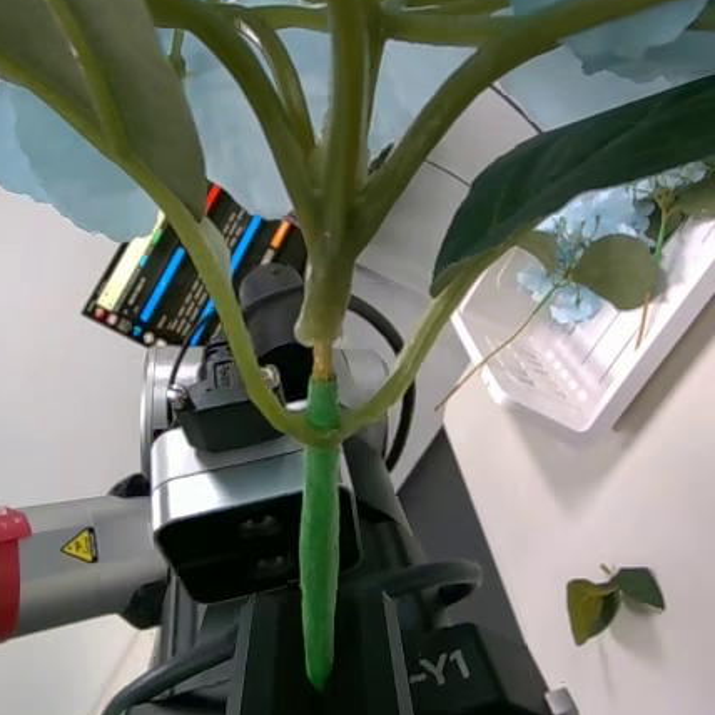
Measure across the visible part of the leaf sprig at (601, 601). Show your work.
True size ≈ 7.7 cm
Edges: (568, 616), (655, 579)
Apparent size = √((655 − 568)² + (616 − 579)²) = 95 px
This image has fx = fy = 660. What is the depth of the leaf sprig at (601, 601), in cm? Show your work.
Distance from the camera = focal length × true size / apparent size = 660 × 7.7 / 95 = 53.5 cm
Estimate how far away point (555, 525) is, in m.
0.680
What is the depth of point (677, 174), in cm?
67.4
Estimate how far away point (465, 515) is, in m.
2.275
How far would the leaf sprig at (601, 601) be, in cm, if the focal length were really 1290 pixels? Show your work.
Distance from the camera = focal length × true size / apparent size = 1290 × 7.7 / 95 = 104.6 cm
